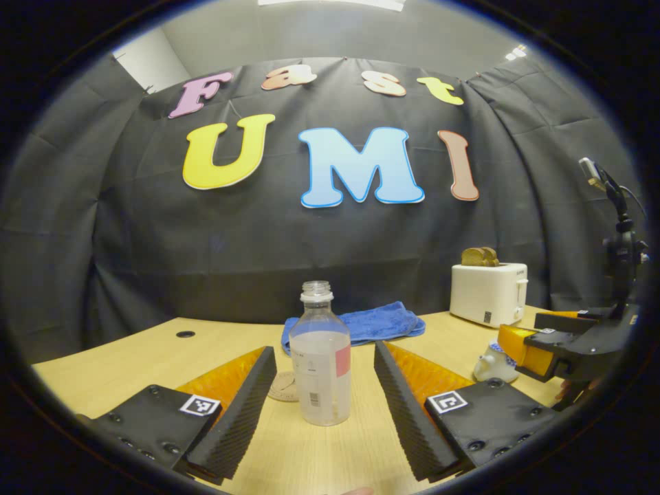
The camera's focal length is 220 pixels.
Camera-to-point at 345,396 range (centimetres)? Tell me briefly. Roughly 19.5 centimeters from the viewpoint.
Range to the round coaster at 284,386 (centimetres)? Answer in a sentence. I'd estimate 29.0 centimeters.
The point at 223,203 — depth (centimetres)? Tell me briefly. About 57.7 centimeters from the camera.
